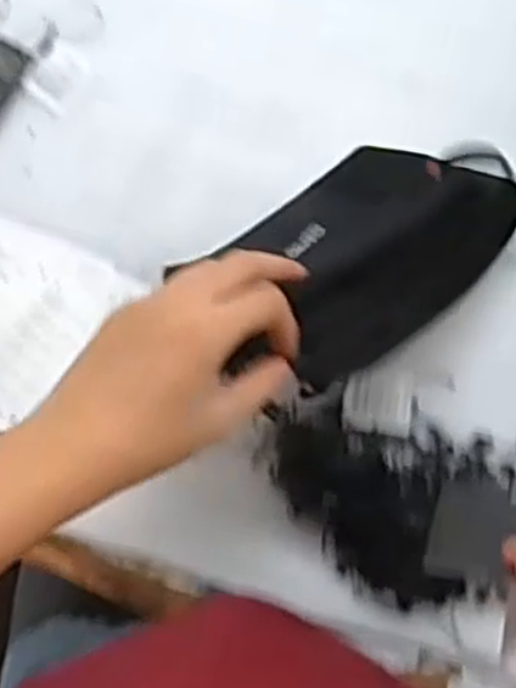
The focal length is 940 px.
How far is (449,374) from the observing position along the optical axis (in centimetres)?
58.7

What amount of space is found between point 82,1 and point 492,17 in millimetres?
284

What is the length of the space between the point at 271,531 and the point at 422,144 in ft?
0.900

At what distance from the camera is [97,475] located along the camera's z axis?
0.409m

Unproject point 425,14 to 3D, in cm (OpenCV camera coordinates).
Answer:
(11.6, -22.9, 62.6)

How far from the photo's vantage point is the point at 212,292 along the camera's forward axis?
441 millimetres

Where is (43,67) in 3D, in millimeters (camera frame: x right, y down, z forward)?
(-145, -188, 639)

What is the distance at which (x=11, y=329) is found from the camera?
58.6 centimetres

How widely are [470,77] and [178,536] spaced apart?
0.359m

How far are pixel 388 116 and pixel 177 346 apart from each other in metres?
0.291

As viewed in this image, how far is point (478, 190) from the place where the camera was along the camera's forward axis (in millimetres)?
523

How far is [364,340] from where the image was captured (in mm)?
510

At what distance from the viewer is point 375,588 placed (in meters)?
0.569

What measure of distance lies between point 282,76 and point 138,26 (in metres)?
0.105

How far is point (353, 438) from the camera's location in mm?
571

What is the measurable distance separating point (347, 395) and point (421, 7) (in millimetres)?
275

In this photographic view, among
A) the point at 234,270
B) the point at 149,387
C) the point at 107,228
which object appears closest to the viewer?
the point at 149,387

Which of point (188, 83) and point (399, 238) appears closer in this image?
point (399, 238)

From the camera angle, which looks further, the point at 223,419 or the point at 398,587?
the point at 398,587

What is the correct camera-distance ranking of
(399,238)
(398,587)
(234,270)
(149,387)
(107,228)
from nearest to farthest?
(149,387)
(234,270)
(399,238)
(398,587)
(107,228)

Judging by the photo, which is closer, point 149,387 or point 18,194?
point 149,387

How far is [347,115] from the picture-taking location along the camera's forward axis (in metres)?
0.633

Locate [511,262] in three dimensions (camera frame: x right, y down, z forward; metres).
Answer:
(0.165, -0.053, 0.598)
